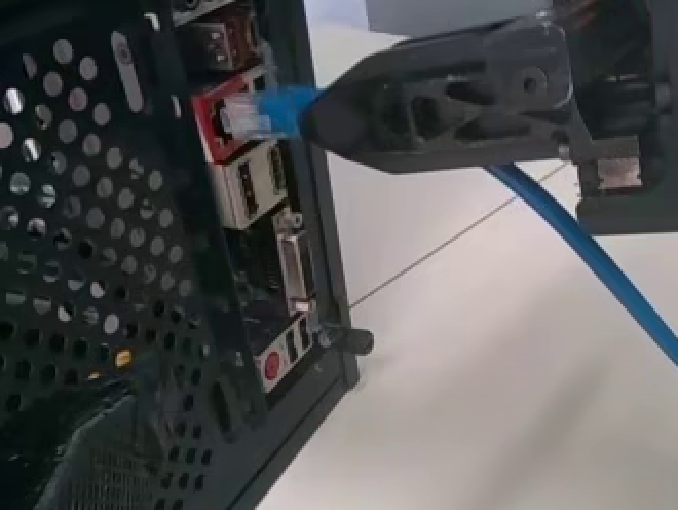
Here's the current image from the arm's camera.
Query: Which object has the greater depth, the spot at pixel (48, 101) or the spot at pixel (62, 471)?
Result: spot at pixel (48, 101)
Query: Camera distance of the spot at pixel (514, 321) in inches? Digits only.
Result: 13.2
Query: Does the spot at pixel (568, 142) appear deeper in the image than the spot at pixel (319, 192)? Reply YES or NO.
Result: NO
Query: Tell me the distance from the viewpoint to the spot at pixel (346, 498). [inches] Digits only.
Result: 10.4
